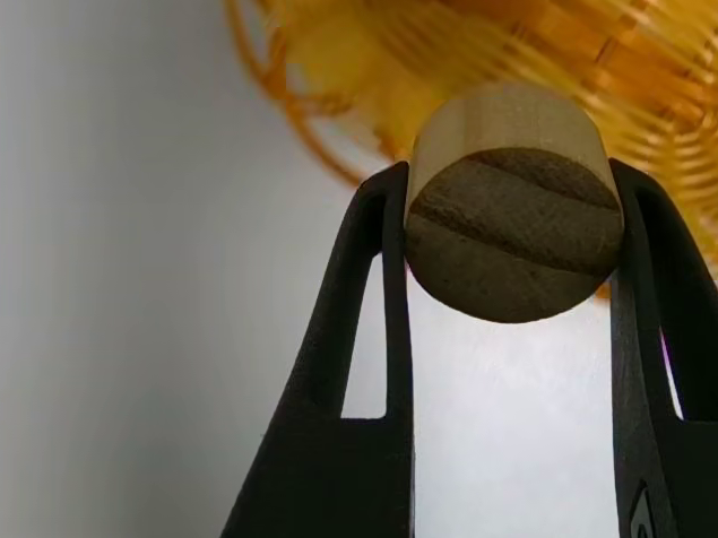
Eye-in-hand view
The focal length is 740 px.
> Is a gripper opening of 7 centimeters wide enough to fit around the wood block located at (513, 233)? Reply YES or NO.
YES
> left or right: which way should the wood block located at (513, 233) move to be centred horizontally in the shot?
Left
